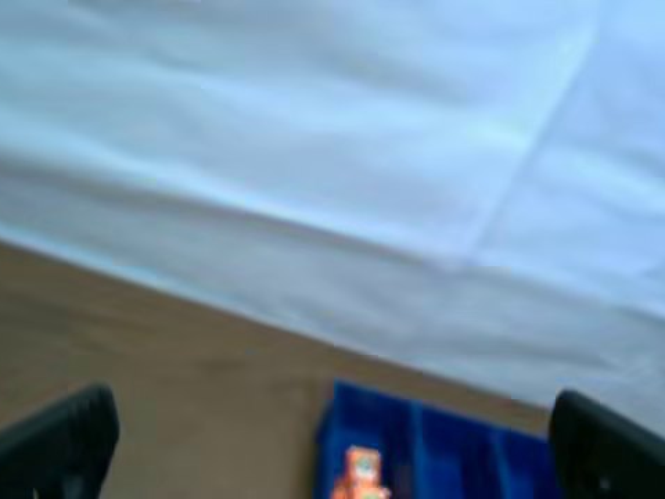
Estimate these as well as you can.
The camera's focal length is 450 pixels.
Seen from the camera, the surface at x=269, y=351 lies at a depth of 59 centimetres.
Seen from the camera, the surface at x=238, y=196 lies at a depth of 51 centimetres.
The scene depth at the surface at x=649, y=279 is 52 centimetres.
The camera's distance to the surface at x=509, y=327 comes out to 59 centimetres.
The surface at x=495, y=275 appears at a camera distance of 54 centimetres.
The surface at x=475, y=294 sits 56 centimetres from the camera.
